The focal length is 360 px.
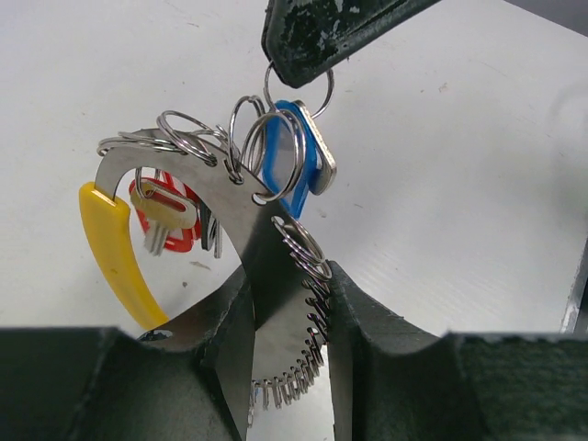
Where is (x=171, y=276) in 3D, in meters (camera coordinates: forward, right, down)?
(0.244, -0.084, 0.035)

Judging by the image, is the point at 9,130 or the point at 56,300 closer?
the point at 56,300

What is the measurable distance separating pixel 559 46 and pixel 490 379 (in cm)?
51.8

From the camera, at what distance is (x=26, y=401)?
31 millimetres

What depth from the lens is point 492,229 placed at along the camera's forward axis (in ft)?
0.934

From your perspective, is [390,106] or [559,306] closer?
[559,306]

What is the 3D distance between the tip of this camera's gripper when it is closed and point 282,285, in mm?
36

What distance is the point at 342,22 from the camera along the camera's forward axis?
7.9 centimetres

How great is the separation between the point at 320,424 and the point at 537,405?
8.17 inches

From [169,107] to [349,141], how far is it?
0.160 metres

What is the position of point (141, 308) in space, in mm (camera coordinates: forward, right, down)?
(156, -66, 37)

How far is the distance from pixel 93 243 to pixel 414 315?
202 mm

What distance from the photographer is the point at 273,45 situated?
79mm

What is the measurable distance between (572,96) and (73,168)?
0.477 meters

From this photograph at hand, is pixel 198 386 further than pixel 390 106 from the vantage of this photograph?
No

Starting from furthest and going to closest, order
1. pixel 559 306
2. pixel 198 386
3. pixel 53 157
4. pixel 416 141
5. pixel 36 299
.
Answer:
1. pixel 416 141
2. pixel 53 157
3. pixel 559 306
4. pixel 36 299
5. pixel 198 386

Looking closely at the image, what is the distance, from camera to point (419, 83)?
14.01 inches

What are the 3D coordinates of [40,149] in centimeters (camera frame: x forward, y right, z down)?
(28.2, -20.1, -5.9)

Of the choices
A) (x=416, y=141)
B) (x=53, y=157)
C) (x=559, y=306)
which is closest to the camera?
(x=559, y=306)

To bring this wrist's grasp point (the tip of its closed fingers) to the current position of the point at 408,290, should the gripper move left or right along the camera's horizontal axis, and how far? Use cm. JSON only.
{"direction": "right", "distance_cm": 8.1}

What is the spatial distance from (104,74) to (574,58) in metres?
0.494

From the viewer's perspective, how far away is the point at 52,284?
9.23 inches

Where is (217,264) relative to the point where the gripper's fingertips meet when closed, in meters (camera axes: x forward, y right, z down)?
(0.102, -0.054, 0.010)

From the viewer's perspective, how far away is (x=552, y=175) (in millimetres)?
316

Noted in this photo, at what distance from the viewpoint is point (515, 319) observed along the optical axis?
0.252m

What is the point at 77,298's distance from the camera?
0.761ft

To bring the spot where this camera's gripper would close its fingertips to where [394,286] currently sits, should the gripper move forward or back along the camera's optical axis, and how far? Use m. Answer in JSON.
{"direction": "forward", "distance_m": 0.106}
